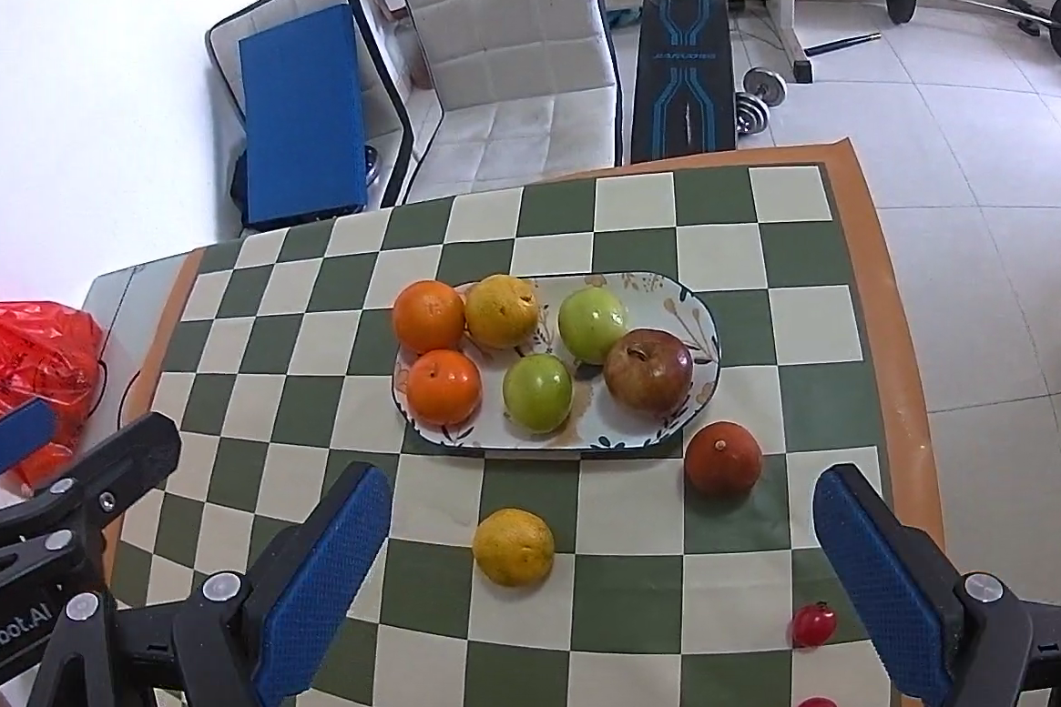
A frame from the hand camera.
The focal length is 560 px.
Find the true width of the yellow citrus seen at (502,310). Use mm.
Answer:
About 60mm across.
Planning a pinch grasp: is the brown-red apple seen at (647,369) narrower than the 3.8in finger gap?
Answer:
Yes
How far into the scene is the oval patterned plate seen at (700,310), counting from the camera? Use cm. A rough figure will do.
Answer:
44cm or so.
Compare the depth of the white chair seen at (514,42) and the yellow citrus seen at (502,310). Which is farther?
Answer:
The white chair sits farther back.
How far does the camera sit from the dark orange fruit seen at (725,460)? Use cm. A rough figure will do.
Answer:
Somewhere near 35cm.
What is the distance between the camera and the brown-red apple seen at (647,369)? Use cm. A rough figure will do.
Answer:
Estimated at 38cm.
